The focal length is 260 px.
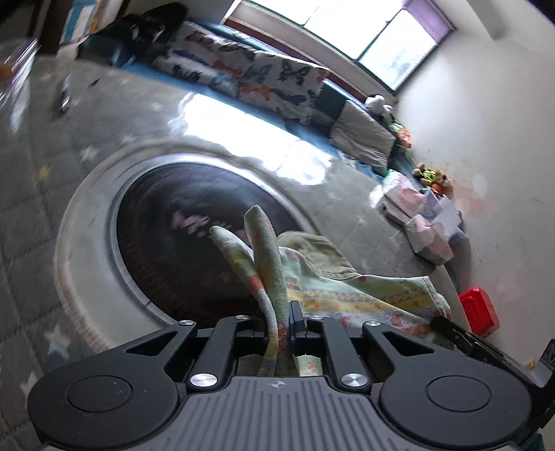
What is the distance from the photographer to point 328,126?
1.931m

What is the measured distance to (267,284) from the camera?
0.493 feet

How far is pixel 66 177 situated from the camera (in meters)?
0.184

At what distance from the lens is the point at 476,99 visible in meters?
1.585

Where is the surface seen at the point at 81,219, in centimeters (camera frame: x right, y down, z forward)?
(-17.4, -2.2, 17.7)

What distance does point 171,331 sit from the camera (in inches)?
3.40

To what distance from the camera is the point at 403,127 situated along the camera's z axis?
2.256 m

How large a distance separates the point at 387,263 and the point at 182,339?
404 mm

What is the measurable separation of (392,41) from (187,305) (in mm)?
3265

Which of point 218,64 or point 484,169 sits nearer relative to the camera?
point 218,64

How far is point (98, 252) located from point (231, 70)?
171.3 cm

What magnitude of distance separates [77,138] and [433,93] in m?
3.035

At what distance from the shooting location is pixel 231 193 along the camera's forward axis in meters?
0.313

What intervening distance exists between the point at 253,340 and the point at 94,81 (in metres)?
0.488

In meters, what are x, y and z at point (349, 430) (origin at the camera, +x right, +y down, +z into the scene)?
(0.014, 0.038, 0.042)

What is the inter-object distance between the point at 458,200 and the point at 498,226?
439mm

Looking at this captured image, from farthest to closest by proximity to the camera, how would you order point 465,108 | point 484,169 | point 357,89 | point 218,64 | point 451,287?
point 357,89
point 465,108
point 484,169
point 218,64
point 451,287

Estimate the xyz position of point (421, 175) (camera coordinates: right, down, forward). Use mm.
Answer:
(1225, -598, 1939)

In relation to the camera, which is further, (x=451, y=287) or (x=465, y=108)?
(x=465, y=108)

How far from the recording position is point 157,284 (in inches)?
7.55

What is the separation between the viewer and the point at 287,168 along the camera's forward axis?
1.404ft

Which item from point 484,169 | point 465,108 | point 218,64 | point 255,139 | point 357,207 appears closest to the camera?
point 255,139
